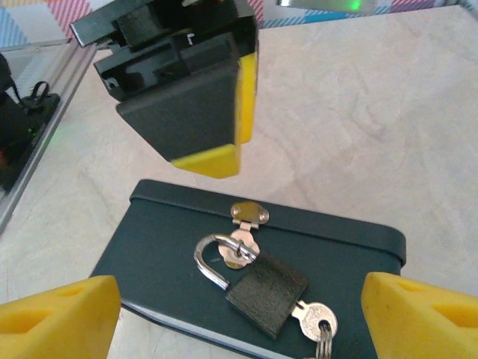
Operator: Which way, right or left, should you tell someone standing behind the camera and facing the same way to turn so the dark blue swirl-painted tin box @ <149, 255> is straight ahead?
Robot: Left
Operator: Which side of the image has the small silvery metal key @ <314, 318> in it, right or left?
Robot: Right
Operator: Does hugging the left side of the frame give more or less clearance from the small silvery metal key @ <314, 318> than hugging the right side?
Robot: More
